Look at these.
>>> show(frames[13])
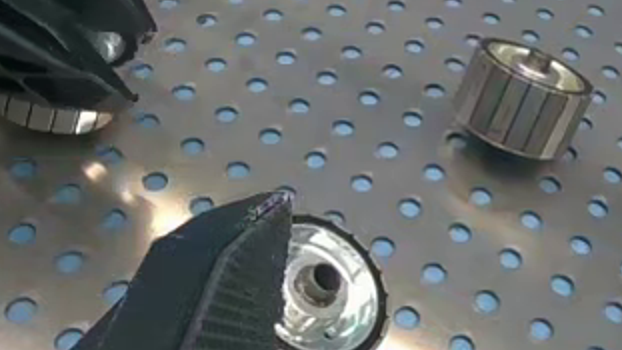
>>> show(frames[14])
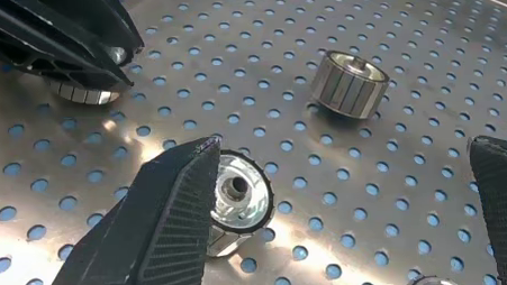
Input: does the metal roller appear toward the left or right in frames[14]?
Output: right
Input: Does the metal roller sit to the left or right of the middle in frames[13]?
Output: right
